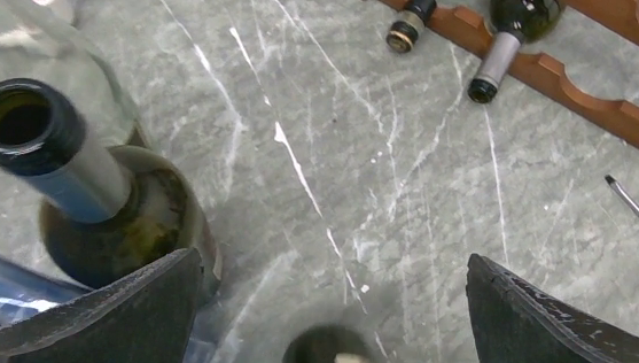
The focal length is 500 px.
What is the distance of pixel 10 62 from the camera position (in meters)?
0.261

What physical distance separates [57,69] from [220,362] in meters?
0.250

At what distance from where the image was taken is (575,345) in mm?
77

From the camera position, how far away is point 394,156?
0.481 metres

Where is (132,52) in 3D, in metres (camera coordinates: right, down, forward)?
(-0.176, -0.122, 0.489)

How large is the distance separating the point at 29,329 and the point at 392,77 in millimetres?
459

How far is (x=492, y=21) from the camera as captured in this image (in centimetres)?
51.0

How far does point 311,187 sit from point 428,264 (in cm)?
12.9

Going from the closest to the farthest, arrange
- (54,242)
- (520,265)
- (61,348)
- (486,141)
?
(61,348), (54,242), (520,265), (486,141)

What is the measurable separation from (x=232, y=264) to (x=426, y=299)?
175 millimetres

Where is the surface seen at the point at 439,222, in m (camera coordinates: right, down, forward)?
(0.115, 0.039, 0.463)

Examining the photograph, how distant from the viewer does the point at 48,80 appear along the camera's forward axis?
28.0cm

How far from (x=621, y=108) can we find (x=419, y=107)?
203 millimetres

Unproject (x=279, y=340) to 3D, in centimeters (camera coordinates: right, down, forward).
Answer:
(-3.3, 13.4, 41.4)

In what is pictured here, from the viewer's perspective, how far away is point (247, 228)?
44.4cm

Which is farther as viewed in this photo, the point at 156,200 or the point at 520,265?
the point at 520,265

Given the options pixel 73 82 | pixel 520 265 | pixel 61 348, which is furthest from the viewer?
pixel 520 265

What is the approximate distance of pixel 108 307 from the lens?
0.321 ft

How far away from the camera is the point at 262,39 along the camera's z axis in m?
0.508

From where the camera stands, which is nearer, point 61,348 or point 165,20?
point 61,348

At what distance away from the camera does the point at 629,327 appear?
1.462ft

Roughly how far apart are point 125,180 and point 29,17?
109mm

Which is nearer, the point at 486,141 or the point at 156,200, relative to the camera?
the point at 156,200
